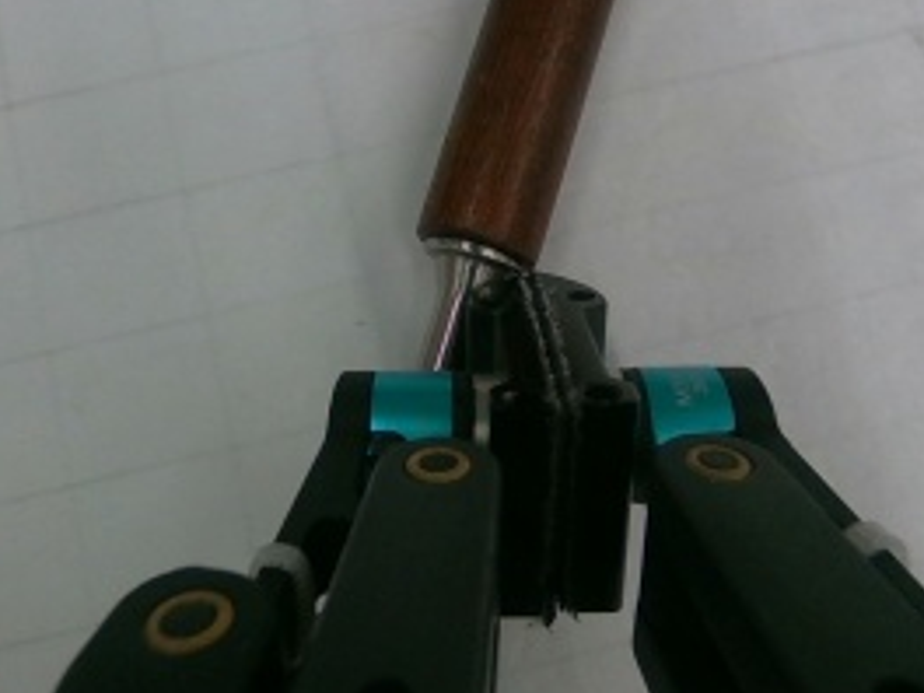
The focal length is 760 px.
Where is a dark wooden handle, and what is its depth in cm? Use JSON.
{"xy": [505, 152], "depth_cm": 9.8}
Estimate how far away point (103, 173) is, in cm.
11.4
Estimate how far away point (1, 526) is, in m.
0.106
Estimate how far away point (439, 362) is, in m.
0.099
